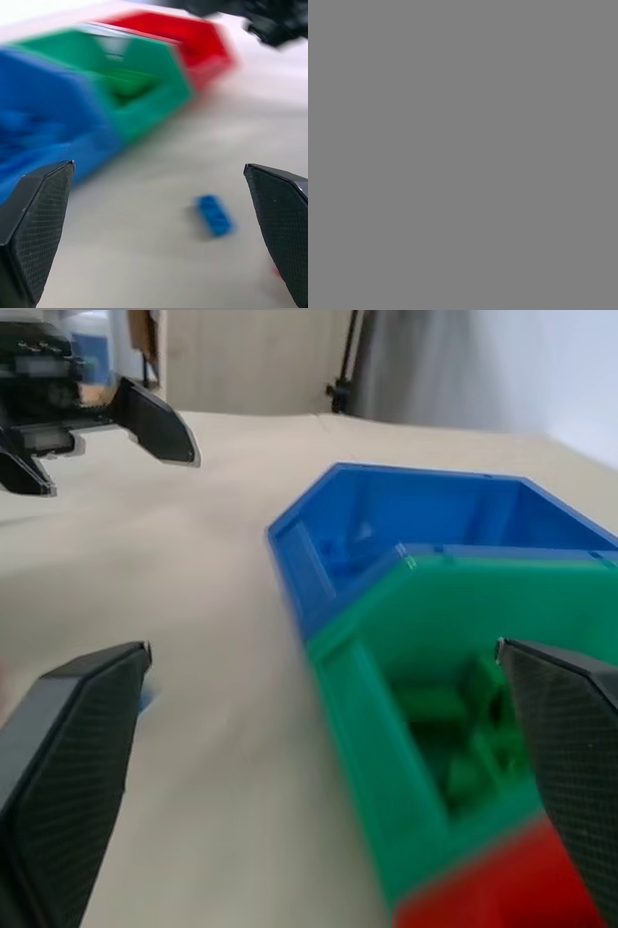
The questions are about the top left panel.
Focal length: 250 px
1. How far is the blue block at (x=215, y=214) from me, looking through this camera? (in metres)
0.189
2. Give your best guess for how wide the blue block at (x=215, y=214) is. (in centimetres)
2.0
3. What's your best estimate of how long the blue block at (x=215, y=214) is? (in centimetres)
3.5
